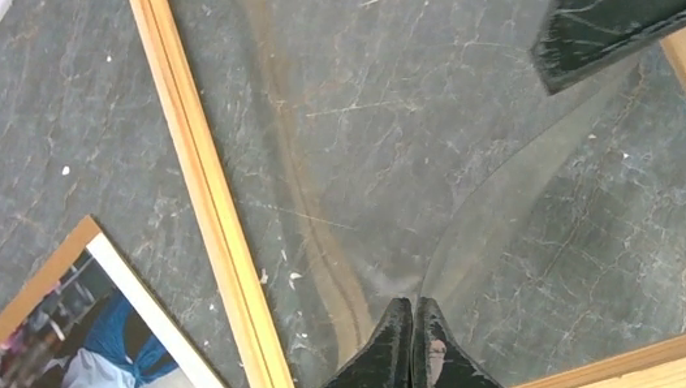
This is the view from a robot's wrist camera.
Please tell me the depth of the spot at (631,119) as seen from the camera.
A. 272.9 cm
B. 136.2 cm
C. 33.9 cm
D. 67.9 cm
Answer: C
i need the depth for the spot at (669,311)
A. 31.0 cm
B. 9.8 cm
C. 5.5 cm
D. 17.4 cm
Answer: A
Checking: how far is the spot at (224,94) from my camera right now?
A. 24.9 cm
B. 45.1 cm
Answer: B
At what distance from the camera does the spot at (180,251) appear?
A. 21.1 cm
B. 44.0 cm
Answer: B
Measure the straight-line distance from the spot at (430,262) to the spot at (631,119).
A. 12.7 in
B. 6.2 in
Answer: B
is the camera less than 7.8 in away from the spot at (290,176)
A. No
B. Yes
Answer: A
